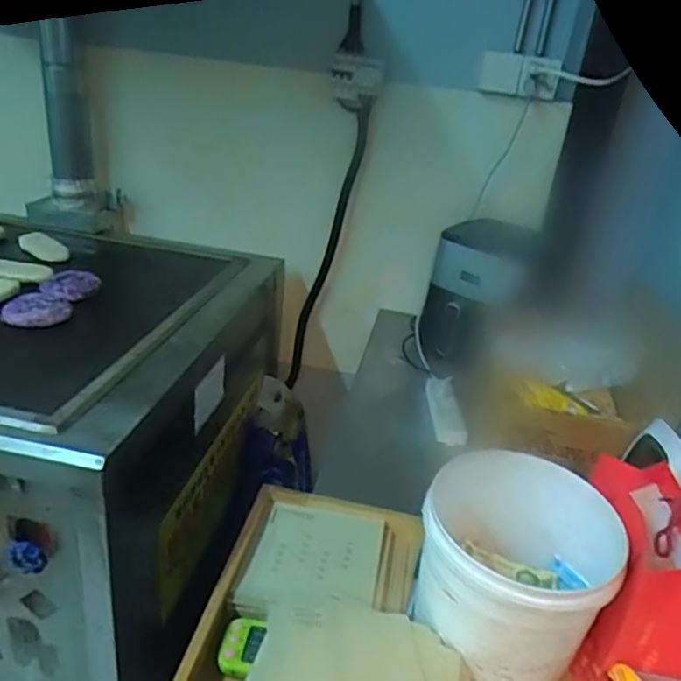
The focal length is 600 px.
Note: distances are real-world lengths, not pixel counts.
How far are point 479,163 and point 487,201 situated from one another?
0.302ft

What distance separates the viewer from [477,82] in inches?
51.06

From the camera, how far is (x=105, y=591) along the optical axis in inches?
34.88

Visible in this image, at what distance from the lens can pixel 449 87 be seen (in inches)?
52.18

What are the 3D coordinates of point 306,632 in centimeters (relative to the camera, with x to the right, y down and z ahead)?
(-3.6, 30.9, 63.0)

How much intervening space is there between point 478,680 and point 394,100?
115.3cm

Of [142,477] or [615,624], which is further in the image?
[142,477]

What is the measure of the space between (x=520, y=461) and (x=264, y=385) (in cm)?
81.5

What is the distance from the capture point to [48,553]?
868 mm

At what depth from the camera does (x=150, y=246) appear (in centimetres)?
154.0

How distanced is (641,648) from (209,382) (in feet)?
2.565

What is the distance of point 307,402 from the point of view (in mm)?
1768

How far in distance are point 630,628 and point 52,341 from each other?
103.3 centimetres

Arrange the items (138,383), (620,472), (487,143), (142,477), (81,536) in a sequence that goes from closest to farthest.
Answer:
(620,472), (81,536), (138,383), (142,477), (487,143)

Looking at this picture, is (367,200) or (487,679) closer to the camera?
(487,679)

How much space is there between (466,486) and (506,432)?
0.582 feet

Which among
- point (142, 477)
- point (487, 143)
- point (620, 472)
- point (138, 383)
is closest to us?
point (620, 472)

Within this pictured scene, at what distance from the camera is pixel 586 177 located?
1.449 metres

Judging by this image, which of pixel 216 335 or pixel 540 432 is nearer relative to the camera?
pixel 540 432

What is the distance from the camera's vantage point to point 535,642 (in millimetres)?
591

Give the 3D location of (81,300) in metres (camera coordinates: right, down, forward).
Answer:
(-0.520, -0.080, 1.196)

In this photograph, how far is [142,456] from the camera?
1.060 meters

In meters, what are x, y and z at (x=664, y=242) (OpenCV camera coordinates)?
(0.759, -0.230, 1.392)
